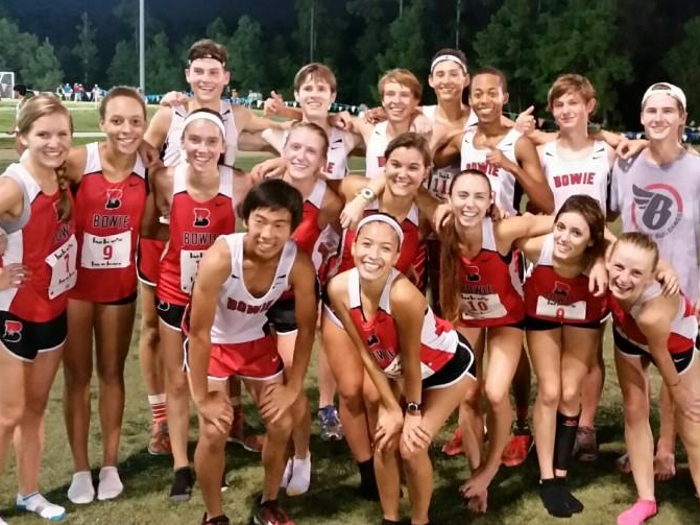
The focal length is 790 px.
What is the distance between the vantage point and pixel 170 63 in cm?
6231

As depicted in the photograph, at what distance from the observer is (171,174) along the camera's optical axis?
12.8 ft

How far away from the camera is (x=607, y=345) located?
6600mm

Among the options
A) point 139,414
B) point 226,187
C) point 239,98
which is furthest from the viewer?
point 239,98

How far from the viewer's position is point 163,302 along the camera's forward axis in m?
3.92

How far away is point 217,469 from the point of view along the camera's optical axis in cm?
349

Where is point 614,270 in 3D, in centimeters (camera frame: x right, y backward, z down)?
(113, -335, 4)

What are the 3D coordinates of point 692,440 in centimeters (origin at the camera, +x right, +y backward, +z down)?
(153, -350, 80)

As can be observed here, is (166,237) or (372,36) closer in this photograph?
(166,237)

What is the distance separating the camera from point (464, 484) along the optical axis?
13.1 feet

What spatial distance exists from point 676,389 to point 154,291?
2662 millimetres

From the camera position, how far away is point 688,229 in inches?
150

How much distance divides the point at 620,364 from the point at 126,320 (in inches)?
93.6

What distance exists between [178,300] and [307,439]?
3.17ft

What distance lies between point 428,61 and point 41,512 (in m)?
48.9

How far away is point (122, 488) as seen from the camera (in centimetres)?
403

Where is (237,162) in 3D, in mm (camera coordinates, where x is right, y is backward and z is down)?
(-2754, -19394, -2451)

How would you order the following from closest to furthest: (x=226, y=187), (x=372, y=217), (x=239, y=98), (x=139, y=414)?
(x=372, y=217)
(x=226, y=187)
(x=139, y=414)
(x=239, y=98)

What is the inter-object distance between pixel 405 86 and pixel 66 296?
6.76 feet

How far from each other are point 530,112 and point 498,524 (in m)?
2.32

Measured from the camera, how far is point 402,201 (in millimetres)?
3848

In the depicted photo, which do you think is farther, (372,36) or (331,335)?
(372,36)

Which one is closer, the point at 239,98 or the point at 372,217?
the point at 372,217
